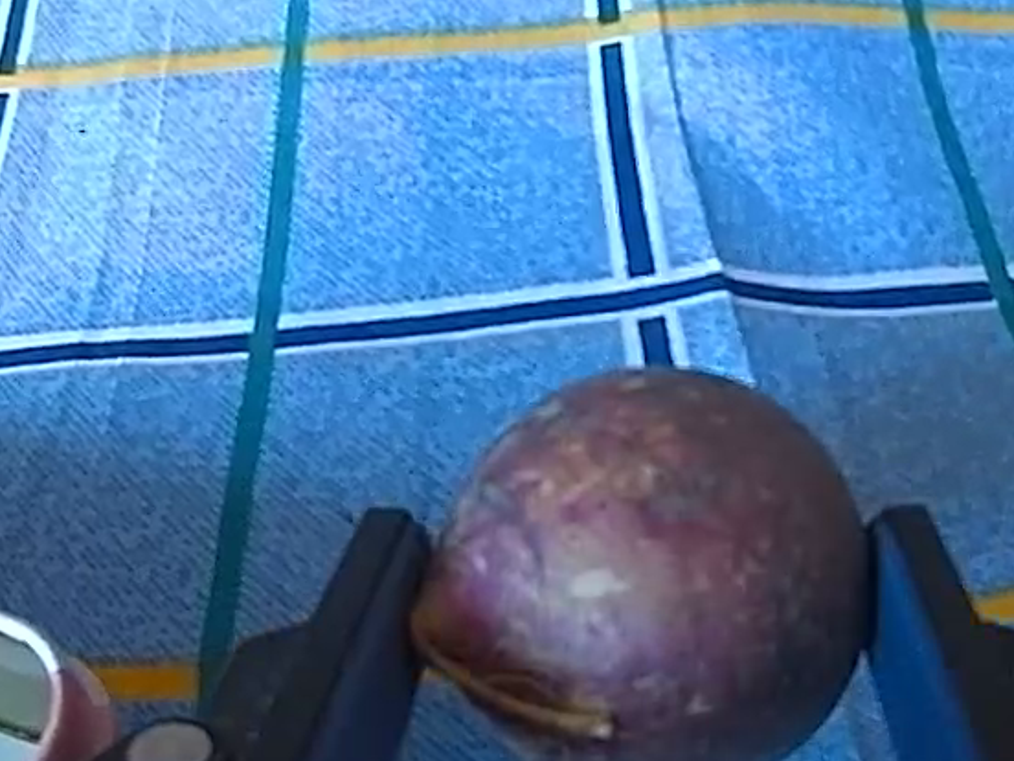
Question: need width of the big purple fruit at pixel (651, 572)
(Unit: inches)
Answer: Something like 1.7 in.

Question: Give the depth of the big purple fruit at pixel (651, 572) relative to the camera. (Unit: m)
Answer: About 0.100 m from the camera.

